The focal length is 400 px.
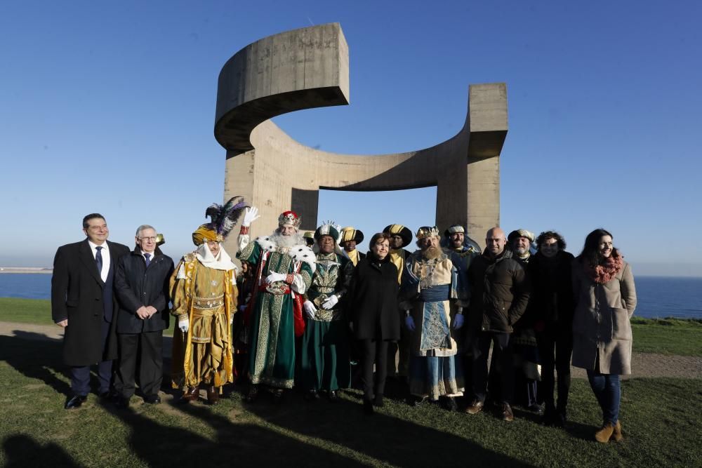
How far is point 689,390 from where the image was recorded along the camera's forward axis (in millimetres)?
4492

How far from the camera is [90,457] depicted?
270 centimetres

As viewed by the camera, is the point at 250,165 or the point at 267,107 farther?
the point at 250,165

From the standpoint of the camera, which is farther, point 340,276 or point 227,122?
point 227,122

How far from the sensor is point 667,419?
3609mm

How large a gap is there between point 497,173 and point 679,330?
6096mm

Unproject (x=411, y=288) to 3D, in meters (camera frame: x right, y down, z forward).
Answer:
(0.61, 0.54, 4.04)

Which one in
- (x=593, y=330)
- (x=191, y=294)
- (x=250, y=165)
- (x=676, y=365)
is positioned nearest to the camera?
(x=593, y=330)

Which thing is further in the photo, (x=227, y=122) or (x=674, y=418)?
(x=227, y=122)

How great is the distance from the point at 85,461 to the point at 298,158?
1131 cm

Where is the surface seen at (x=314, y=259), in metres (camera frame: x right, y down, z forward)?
(-0.37, 0.26, 4.12)

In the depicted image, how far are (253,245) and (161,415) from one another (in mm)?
1731

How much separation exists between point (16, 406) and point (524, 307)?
463 centimetres

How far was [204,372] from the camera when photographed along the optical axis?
385cm

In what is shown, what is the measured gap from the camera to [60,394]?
3.97 m

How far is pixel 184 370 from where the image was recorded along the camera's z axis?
3758mm

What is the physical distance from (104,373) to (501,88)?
8.45 meters

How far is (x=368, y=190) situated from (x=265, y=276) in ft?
34.5

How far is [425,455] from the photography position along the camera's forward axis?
282cm

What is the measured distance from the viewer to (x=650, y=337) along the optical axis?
8.69 meters

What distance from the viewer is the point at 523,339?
362 centimetres

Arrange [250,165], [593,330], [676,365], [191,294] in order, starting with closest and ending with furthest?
[593,330], [191,294], [676,365], [250,165]

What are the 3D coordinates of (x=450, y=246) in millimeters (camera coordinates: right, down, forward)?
(1135, 144, 4578)
